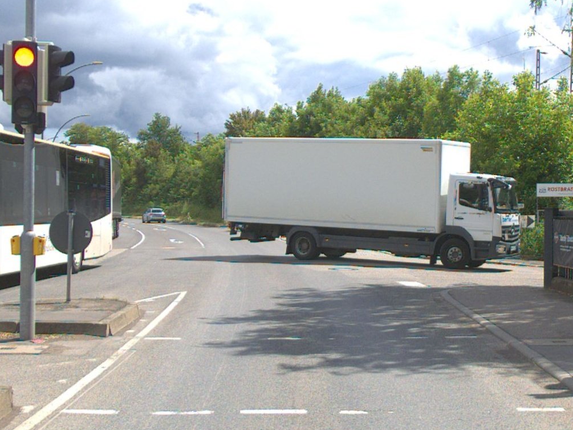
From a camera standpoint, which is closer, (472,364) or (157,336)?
(472,364)

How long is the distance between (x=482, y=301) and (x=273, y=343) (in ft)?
17.1

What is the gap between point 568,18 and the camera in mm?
20247

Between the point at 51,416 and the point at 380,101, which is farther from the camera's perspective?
the point at 380,101

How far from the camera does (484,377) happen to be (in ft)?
26.8

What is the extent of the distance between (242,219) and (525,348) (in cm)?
1990

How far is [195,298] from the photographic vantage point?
1563cm

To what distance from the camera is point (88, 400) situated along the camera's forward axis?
7.37 m

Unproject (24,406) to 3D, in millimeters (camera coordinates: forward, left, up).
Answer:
(7163, 1975, -1379)

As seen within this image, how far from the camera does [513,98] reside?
3649 cm

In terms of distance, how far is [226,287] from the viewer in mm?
17976

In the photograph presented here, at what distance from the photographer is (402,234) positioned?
26.8 m

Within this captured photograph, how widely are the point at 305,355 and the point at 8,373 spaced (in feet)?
9.30

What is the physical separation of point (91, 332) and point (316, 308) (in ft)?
14.2

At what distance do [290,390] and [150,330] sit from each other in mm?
4091

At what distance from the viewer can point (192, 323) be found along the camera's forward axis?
1215cm

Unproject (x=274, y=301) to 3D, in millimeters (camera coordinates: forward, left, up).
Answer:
(15062, 184, -1337)

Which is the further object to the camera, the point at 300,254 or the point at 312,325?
the point at 300,254

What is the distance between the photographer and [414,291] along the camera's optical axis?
1696 cm

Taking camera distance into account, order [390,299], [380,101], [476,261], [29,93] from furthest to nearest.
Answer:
[380,101] → [476,261] → [390,299] → [29,93]

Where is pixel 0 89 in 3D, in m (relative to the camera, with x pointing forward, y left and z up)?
(10.18, 3.06, 1.29)

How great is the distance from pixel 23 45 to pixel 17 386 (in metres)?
3.88

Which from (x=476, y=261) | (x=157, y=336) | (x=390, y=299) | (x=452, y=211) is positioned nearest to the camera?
(x=157, y=336)
